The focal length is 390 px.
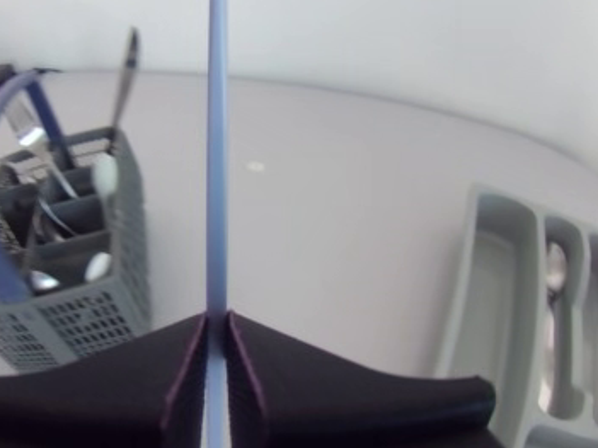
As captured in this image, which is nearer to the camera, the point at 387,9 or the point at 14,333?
the point at 14,333

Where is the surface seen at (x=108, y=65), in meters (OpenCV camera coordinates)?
(-0.453, -0.395, 0.809)

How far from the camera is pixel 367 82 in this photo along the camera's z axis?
0.665m

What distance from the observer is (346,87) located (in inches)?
26.94

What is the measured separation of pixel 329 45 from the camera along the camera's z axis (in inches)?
25.13

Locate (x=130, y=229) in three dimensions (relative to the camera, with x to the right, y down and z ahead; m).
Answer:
(-0.135, 0.004, 0.291)

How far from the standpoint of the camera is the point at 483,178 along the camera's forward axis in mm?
502

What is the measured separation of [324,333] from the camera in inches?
13.22

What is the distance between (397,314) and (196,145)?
1.225ft

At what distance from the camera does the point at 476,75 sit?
0.584 metres

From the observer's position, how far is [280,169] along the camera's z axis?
1.662 feet

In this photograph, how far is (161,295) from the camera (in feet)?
1.175

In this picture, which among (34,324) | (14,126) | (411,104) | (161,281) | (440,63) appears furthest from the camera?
(411,104)

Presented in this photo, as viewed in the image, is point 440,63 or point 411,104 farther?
point 411,104

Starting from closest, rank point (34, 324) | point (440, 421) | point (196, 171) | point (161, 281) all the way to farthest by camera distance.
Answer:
point (440, 421)
point (34, 324)
point (161, 281)
point (196, 171)

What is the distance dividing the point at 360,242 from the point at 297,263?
74mm

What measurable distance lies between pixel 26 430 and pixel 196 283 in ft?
1.135

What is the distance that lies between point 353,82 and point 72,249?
0.570 metres

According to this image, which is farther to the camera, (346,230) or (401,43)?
(401,43)

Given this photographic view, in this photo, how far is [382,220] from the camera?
0.439 m

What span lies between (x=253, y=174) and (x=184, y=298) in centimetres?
20.4

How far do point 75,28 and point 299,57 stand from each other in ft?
1.888

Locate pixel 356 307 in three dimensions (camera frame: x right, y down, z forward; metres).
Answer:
(0.056, 0.077, 0.356)
